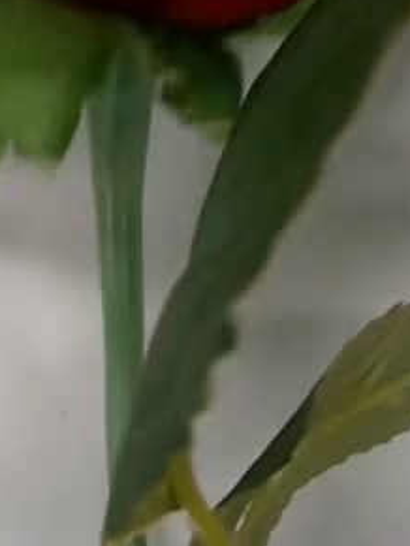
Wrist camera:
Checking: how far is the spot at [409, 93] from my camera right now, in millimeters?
110 millimeters
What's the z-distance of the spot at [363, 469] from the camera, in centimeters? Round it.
12 centimeters
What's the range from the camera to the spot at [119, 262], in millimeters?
112 millimeters
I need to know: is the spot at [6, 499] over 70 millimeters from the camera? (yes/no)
Yes
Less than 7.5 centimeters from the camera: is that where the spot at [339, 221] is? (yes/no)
No
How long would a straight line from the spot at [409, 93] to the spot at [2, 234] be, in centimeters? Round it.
6 centimeters
